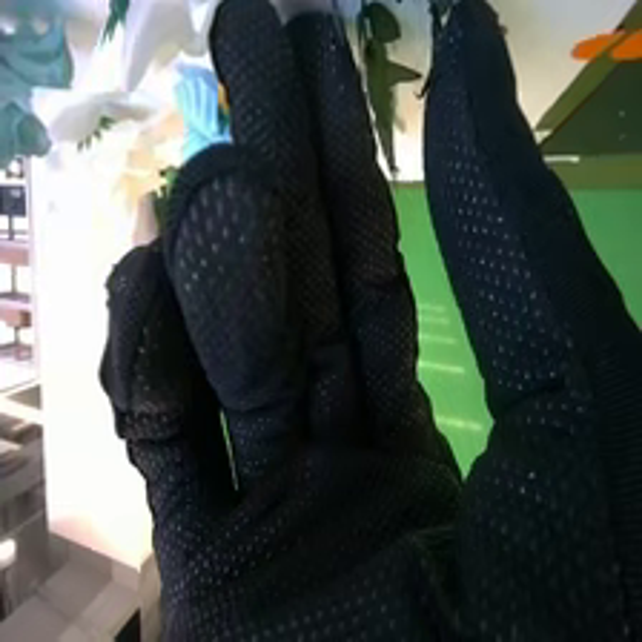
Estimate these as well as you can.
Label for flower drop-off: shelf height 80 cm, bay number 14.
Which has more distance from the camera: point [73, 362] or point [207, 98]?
point [73, 362]

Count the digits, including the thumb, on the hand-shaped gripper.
Five

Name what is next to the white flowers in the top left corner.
Teal-blue flowers

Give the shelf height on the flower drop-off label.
80 cm

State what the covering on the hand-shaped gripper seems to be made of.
Dotted, textured fabric

